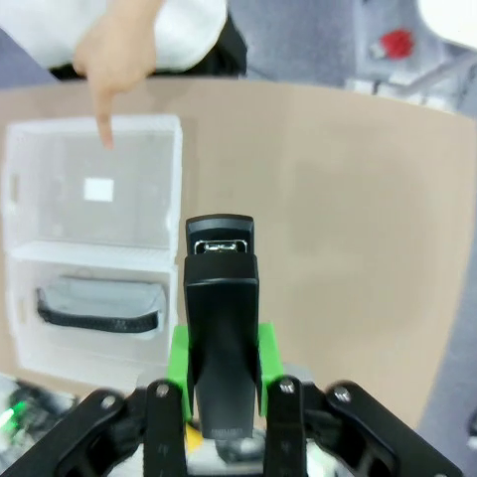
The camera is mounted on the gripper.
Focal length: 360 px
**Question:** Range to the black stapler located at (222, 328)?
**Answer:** ~12 centimeters

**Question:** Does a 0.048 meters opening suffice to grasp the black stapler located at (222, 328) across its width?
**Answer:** Yes

